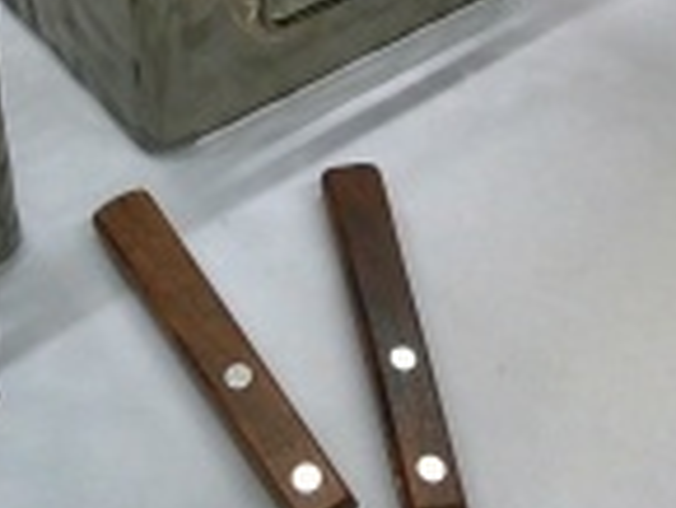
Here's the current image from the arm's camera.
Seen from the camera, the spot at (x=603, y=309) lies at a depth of 0.260 m.
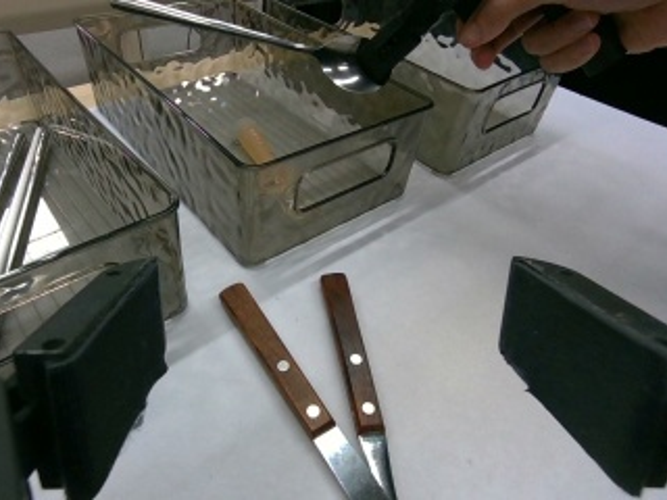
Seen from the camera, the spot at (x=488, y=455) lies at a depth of 0.215 m.
